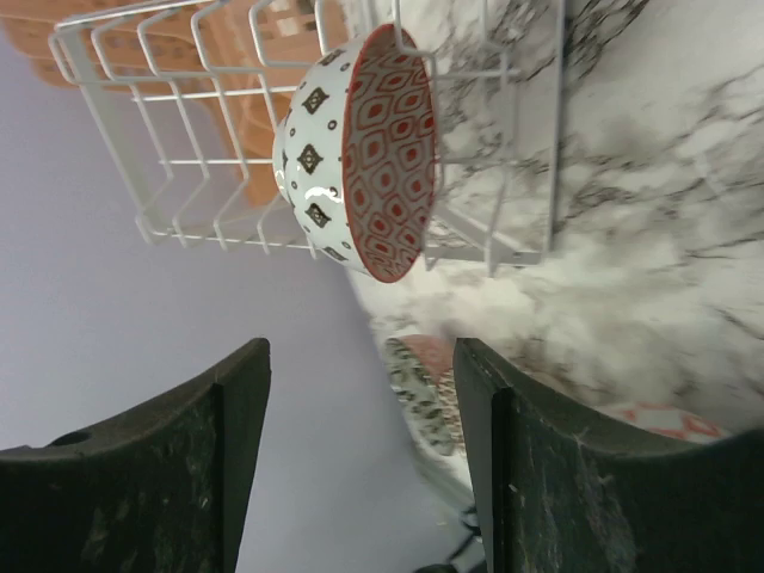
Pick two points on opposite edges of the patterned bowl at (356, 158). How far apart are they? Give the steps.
True size: about 9.1 cm
Edge pixels: (352, 267), (361, 38)
Apparent size = sqrt((361 - 352)^2 + (267 - 38)^2) = 229 px
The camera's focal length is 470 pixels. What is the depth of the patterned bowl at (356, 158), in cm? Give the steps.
Depth = focal length * true size / apparent size = 470 * 9.1 / 229 = 18.7 cm
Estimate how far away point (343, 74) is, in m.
0.18
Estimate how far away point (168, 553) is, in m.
0.08
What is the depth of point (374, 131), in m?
0.19
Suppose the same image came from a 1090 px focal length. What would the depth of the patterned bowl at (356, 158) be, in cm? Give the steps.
Depth = focal length * true size / apparent size = 1090 * 9.1 / 229 = 43.3 cm
